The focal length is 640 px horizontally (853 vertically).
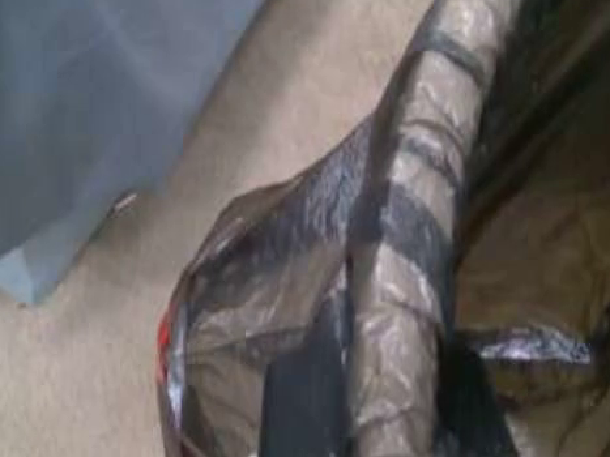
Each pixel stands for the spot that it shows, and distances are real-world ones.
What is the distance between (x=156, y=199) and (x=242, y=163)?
9.0 cm

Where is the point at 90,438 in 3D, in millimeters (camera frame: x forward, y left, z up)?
(460, 156, -115)

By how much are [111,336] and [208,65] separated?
17.8 centimetres

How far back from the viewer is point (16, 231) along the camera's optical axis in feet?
1.22

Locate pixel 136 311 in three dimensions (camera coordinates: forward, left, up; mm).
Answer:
(528, 139, -52)

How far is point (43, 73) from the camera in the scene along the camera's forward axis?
1.033 feet

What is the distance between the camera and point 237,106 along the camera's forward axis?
2.256ft

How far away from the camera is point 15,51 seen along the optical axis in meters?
0.30

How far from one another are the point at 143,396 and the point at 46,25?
246 millimetres

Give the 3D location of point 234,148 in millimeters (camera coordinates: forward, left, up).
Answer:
(655, 70, 59)

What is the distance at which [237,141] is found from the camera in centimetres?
66.0

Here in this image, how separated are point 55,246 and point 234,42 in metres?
0.19

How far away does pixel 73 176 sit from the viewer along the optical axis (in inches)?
14.59

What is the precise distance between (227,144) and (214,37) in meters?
0.18

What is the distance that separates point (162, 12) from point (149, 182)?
83mm

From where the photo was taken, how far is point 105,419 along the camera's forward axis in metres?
0.47

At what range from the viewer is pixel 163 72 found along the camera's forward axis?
0.41 metres

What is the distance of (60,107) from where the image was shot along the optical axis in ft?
1.10
